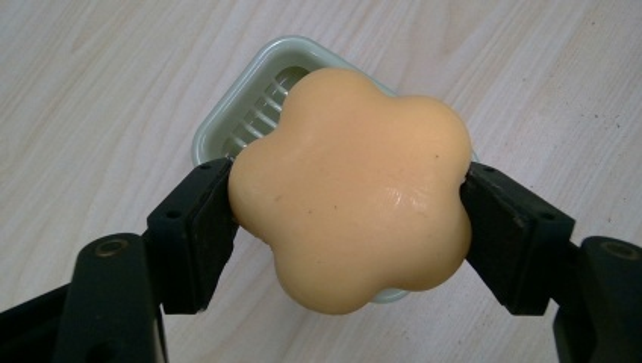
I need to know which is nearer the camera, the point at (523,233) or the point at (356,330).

the point at (523,233)

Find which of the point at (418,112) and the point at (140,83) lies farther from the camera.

the point at (140,83)

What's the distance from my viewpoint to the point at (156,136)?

18.7 centimetres

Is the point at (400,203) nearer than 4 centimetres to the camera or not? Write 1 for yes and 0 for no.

0

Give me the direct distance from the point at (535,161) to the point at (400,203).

14.1 centimetres

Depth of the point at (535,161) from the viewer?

17.7 centimetres

